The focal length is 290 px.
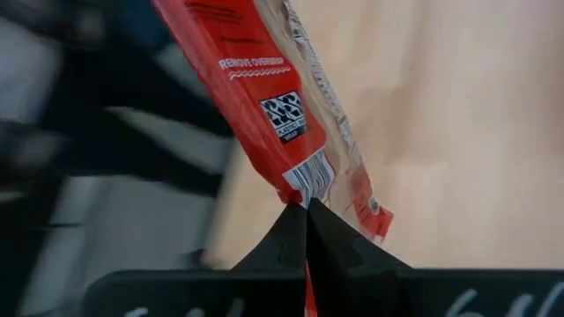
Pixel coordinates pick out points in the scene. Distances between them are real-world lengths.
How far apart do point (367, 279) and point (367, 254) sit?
0.015 meters

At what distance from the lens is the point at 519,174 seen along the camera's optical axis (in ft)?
0.773

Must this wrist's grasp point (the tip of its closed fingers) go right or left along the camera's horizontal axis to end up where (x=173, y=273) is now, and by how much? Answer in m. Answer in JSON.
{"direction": "left", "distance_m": 0.024}

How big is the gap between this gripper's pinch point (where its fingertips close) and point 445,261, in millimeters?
198

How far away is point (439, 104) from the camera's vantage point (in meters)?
0.278

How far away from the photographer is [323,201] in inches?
4.58

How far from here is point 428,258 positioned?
24.8cm

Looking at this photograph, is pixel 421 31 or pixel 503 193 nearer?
pixel 503 193

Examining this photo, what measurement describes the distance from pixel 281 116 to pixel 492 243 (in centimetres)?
22.8

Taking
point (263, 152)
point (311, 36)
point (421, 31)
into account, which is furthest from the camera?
point (311, 36)

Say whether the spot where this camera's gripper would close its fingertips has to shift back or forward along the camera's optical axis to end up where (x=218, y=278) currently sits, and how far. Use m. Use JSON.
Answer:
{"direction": "back", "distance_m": 0.075}

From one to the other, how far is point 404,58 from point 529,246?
205 mm

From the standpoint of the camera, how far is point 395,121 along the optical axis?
11.53 inches

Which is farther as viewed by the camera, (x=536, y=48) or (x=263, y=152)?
(x=536, y=48)

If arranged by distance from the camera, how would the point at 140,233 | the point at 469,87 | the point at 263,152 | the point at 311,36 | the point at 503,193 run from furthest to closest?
the point at 140,233 → the point at 311,36 → the point at 469,87 → the point at 503,193 → the point at 263,152

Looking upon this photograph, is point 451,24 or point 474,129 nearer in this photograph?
point 474,129

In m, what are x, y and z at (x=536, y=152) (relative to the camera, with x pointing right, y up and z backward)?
(0.213, 0.007, -0.234)

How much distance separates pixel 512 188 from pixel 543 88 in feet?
0.304

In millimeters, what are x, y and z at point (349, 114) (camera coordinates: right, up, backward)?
(77, 51, -317)

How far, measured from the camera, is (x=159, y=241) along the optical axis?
1.393 m

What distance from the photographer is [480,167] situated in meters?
0.249

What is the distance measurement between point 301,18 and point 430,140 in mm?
235

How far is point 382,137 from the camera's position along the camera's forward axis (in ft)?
0.964

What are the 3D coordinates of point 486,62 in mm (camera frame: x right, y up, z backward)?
(196, 94, -268)

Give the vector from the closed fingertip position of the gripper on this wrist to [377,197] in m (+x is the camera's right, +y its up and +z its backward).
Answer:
(0.085, -0.018, -0.172)

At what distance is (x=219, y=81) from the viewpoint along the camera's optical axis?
9.1 centimetres

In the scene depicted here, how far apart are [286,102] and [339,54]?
26.4 centimetres
